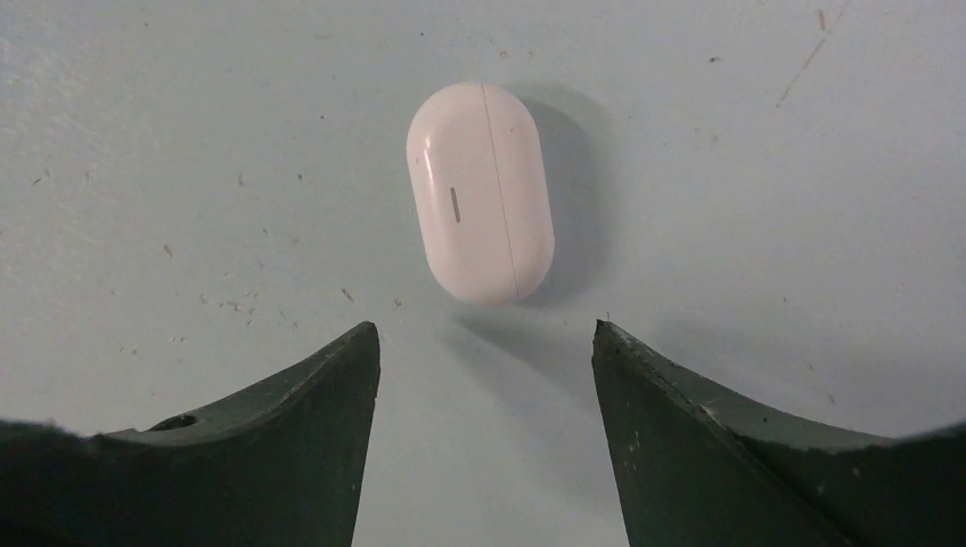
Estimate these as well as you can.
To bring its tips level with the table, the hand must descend 2 cm.
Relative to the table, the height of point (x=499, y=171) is 2 cm.
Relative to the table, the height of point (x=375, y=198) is 0 cm.
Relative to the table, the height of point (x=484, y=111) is 2 cm.
